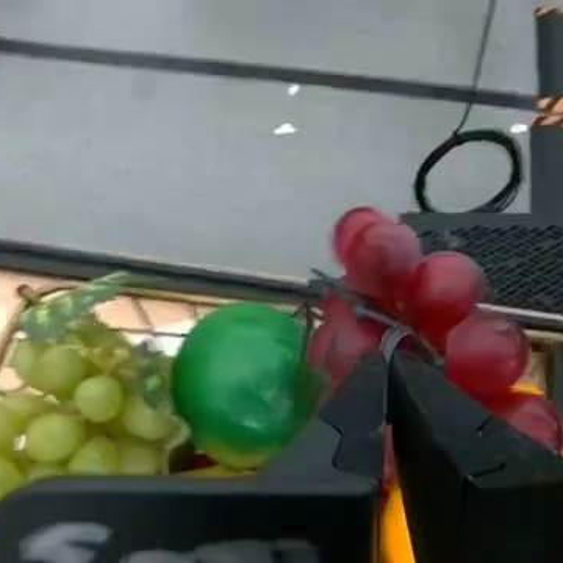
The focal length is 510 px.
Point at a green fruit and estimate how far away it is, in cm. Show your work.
Pixel: (243, 380)
Endpoints: (189, 425), (302, 335)
Span in the image = √((302 − 189)² + (425 − 335)²) = 144 px
Actual span ≈ 5.3 cm
Depth = focal length × actual span ÷ span in the image = 510 × 5.3 ÷ 144 = 18.8 cm
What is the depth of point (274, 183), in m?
1.469
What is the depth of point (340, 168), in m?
1.497
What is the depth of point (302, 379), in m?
0.186
